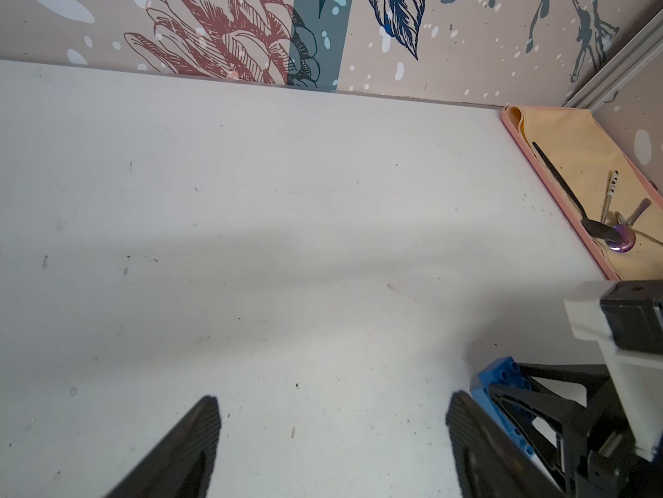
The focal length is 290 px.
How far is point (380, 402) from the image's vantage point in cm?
27.4

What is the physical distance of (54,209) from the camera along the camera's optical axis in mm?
274

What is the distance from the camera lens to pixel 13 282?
24.0 centimetres

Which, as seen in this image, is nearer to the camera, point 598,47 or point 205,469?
point 205,469

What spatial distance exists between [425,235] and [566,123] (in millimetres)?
474

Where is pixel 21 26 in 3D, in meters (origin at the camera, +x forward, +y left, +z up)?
(0.340, 0.371, 0.248)

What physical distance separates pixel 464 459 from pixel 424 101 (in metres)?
0.605

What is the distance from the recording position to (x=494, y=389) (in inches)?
9.94

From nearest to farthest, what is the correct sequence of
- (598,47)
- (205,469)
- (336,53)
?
(205,469) → (336,53) → (598,47)

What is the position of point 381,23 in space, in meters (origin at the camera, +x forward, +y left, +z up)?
(0.444, -0.077, 0.327)

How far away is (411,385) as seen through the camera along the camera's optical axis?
0.288 metres

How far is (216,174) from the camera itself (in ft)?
1.105

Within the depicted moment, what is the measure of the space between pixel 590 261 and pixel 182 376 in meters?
0.547

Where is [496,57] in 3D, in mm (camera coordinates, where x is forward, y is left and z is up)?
(542, -310, 337)

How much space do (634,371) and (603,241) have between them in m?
0.388

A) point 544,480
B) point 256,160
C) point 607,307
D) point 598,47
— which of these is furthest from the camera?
point 598,47

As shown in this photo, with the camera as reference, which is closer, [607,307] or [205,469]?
[205,469]

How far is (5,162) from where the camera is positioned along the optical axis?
11.05 inches

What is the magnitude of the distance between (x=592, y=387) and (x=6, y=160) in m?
0.543

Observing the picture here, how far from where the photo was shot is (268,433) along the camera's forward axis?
241mm

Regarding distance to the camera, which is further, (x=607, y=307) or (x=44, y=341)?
(x=44, y=341)

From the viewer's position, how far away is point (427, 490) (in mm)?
252

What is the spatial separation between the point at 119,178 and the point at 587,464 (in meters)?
0.438
